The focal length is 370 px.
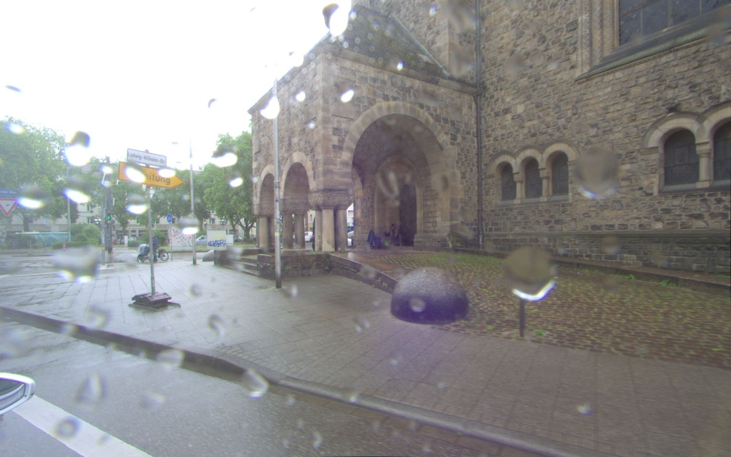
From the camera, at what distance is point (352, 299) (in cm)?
751

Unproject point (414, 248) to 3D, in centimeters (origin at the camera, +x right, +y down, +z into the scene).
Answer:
(207, 54, 1583)

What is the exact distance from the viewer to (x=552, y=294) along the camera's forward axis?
708cm

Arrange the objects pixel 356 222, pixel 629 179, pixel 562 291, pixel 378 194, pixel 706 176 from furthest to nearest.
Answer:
pixel 356 222, pixel 378 194, pixel 629 179, pixel 706 176, pixel 562 291

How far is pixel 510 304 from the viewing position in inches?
253

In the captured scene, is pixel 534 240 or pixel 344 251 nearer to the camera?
pixel 344 251

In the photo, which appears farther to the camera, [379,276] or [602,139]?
[602,139]

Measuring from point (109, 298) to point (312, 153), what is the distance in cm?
664

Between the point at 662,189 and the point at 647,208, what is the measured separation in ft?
1.97

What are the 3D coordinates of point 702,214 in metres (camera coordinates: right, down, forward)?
(8.51, -0.52, 9.45)

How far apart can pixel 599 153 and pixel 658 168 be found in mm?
1604

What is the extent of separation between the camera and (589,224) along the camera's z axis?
11.7 meters

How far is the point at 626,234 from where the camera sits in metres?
10.8

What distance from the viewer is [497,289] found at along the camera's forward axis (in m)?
7.63

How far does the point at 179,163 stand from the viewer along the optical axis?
7.87 metres

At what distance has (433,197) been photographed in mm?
15050

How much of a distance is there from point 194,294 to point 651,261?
11878mm

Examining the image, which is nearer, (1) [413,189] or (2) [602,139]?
(2) [602,139]

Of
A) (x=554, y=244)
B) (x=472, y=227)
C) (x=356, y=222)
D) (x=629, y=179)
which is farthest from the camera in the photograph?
(x=356, y=222)

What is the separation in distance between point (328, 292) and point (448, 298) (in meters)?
3.37

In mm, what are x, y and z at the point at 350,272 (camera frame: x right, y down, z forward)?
(-429, 961, 10147)

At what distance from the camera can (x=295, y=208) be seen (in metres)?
14.2

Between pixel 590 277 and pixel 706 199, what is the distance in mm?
3681
